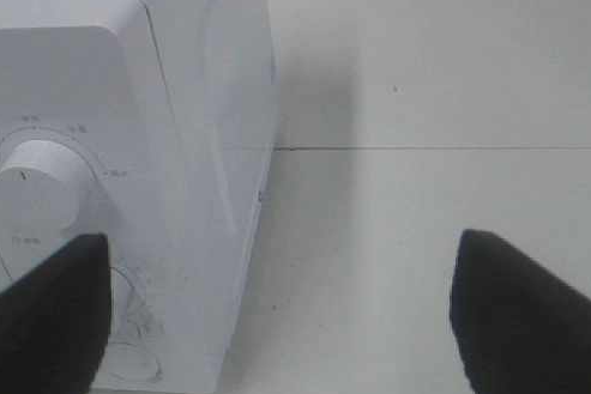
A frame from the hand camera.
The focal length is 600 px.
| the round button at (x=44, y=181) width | 1.4 inches |
